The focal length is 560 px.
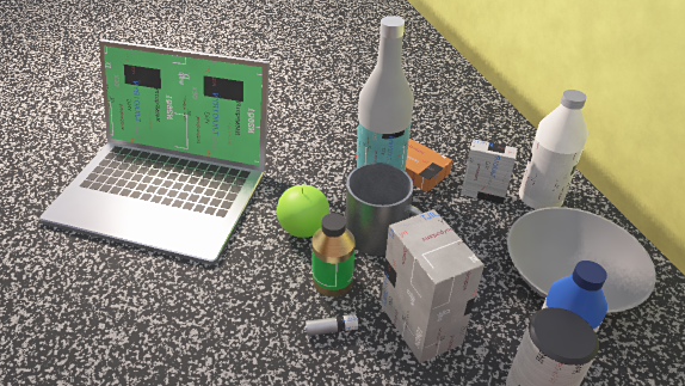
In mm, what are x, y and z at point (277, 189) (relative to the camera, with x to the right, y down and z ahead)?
(-108, -6, 923)

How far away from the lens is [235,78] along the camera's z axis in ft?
2.872

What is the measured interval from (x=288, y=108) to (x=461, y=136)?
33.1cm

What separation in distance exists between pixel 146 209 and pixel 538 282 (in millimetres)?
581

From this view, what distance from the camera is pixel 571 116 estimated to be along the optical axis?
80.3 centimetres

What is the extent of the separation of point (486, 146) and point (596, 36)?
47.0 cm

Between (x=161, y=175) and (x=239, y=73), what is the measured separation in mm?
219

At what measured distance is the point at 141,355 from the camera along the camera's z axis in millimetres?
695

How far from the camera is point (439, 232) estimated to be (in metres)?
0.654

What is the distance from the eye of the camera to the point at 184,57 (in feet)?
2.888

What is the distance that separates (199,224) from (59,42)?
0.762 metres

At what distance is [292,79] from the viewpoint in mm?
1172

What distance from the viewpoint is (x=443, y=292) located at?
619mm

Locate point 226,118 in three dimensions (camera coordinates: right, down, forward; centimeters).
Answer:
(-19.3, -12.2, 91.0)

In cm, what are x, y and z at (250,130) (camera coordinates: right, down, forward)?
(-15.3, -10.2, 90.9)

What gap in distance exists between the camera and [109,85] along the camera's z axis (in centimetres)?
93.4

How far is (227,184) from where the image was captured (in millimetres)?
909
